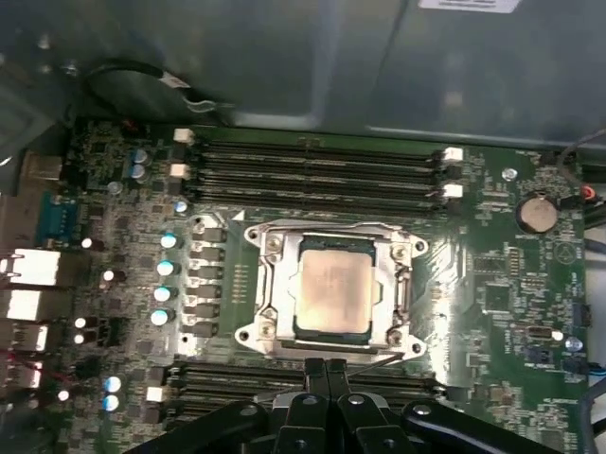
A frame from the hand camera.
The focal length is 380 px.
1. More than 330 millimeters between the camera and the pale square cpu located at (x=331, y=294)?
Nope.
2. I need the actual distance from the green motherboard located at (x=492, y=285) to the silvery square cpu cover located at (x=267, y=285), not the on-screen one. I need it in millimeters.
126
3. distance from camera to the surface at (x=98, y=389) (millimeters)?
199
